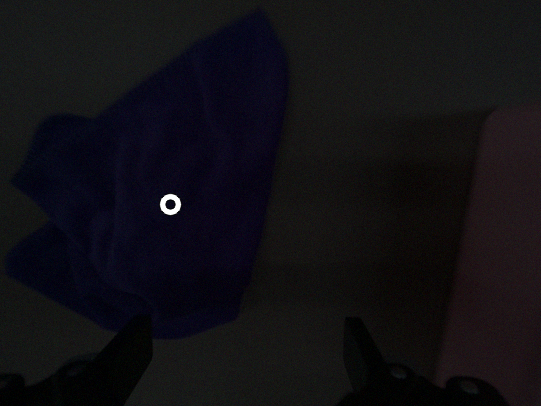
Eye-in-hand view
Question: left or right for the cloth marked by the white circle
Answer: left

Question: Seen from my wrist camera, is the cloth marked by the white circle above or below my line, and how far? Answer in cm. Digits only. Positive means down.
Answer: -5.4

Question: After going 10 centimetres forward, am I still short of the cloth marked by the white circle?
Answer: nope

